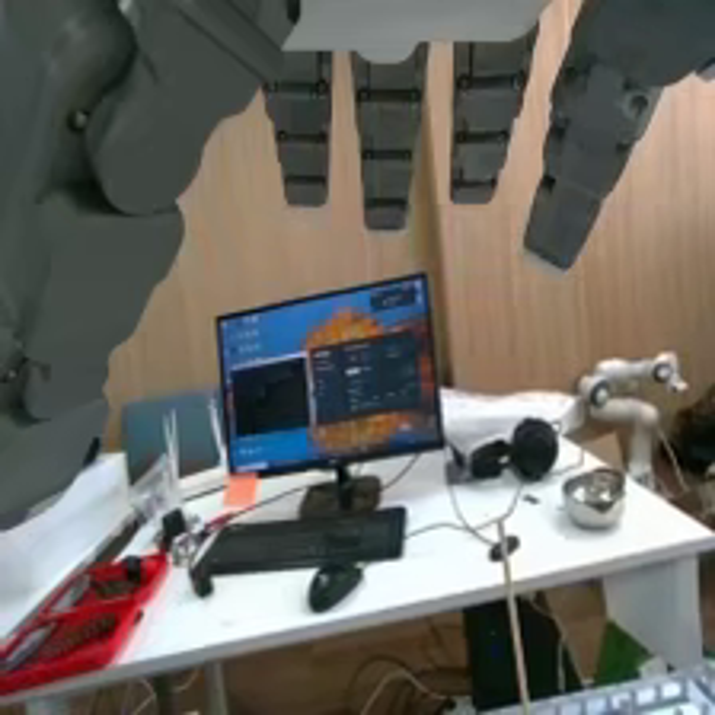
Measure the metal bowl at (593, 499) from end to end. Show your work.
True size ≈ 10.8 cm
Opposite edges: (593, 470), (593, 528)
Size in the image = 528 - 470 = 58 px
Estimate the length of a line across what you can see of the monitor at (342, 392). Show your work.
True size ≈ 53.5 cm
Opposite edges: (226, 404), (435, 383)
Size in the image = sqrt((435 - 226)^2 + (404 - 383)^2) = 210 px
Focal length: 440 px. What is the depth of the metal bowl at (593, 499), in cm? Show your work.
Depth = focal length * true size / size in the image = 440 * 10.8 / 58 = 81.9 cm
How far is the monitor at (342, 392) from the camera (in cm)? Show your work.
Depth = focal length * true size / size in the image = 440 * 53.5 / 210 = 112.1 cm
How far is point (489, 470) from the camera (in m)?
1.05
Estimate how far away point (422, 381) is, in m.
1.06
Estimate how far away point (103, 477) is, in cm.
123.1
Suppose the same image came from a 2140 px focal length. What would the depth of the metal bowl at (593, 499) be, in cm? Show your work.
Depth = focal length * true size / size in the image = 2140 * 10.8 / 58 = 398.5 cm
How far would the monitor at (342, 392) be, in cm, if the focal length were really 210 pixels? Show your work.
Depth = focal length * true size / size in the image = 210 * 53.5 / 210 = 53.5 cm
